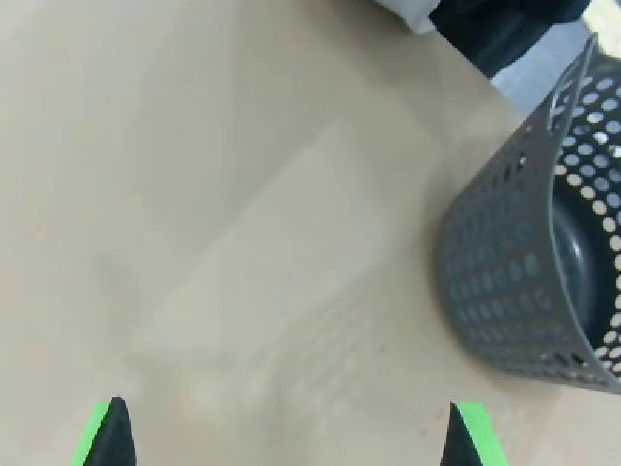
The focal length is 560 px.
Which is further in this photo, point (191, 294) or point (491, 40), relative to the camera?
point (491, 40)

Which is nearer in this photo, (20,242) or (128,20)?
(20,242)

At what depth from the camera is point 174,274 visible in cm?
43.7

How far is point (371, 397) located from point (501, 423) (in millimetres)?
134

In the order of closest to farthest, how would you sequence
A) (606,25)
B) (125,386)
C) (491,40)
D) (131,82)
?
(125,386) → (131,82) → (491,40) → (606,25)

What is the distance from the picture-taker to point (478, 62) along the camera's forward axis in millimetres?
619

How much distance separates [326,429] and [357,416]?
29 mm

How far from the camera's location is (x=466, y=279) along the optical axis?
0.426 m

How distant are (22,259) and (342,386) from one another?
0.929 feet

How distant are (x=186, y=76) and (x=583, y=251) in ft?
1.428

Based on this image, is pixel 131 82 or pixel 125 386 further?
pixel 131 82

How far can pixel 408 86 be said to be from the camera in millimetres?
538

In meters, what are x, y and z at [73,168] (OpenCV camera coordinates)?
(-0.199, -0.056, 0.437)

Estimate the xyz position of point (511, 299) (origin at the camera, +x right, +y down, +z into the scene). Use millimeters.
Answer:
(139, 45, 367)

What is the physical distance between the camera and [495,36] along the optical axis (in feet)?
1.934

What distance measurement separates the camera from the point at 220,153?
47.3 centimetres

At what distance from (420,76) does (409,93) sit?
1.04 inches

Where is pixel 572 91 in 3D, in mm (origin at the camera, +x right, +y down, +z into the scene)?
(161, -88, 308)

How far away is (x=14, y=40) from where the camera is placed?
452mm

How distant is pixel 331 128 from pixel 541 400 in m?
0.328

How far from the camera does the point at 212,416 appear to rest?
16.38 inches

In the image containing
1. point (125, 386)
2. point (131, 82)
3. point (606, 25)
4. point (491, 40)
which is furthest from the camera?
point (606, 25)

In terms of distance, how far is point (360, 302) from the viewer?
1.537ft
